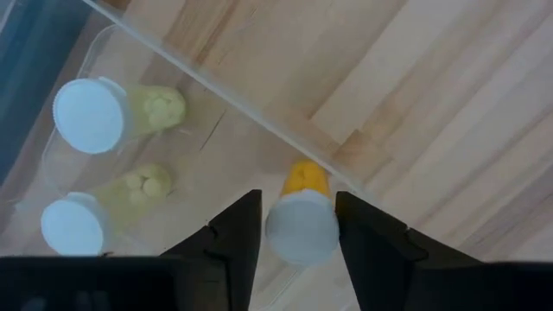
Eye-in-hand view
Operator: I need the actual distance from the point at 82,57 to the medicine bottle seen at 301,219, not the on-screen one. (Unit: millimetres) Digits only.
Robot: 144
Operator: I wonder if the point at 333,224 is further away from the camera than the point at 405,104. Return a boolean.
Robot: false
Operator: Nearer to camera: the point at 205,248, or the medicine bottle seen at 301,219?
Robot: point at 205,248
